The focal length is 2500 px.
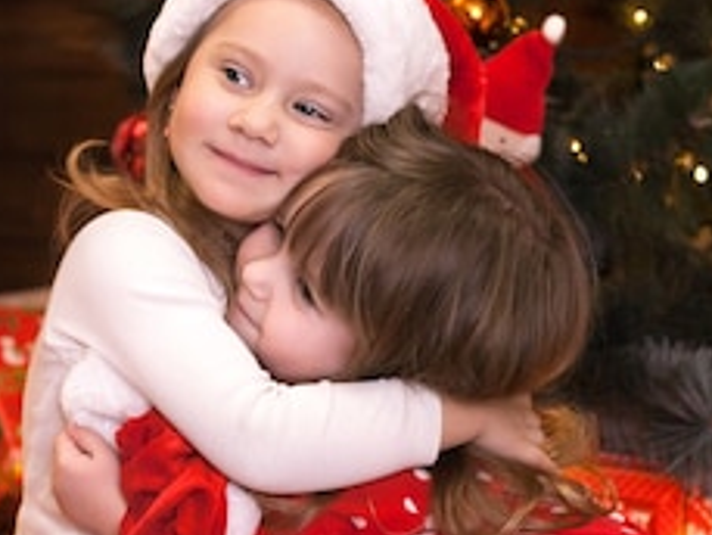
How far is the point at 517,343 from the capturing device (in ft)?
5.92

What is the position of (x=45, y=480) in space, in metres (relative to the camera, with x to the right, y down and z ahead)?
(-0.24, 0.16, 1.92)

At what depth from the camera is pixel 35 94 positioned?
3.49 meters

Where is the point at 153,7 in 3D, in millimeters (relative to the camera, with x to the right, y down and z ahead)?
(-223, -286, 2761)

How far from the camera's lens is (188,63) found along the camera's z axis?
195cm

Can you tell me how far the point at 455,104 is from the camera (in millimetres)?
2036

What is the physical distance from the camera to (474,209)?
1.80 metres

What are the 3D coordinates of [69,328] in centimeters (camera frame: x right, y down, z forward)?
(-22, 5, 188)

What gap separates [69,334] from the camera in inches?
73.9

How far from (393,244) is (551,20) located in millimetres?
708

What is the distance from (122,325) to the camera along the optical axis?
1814 mm

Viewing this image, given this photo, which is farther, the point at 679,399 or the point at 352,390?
the point at 679,399

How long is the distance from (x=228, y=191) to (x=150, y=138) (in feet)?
0.44

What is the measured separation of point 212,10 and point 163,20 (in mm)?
47

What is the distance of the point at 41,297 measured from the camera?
9.37 ft

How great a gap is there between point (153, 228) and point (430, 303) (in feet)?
0.72

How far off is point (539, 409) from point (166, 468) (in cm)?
35

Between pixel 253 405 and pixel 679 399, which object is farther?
pixel 679 399

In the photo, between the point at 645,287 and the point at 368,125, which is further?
the point at 645,287

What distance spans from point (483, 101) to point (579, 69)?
29.0 inches

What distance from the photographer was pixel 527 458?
1888 millimetres
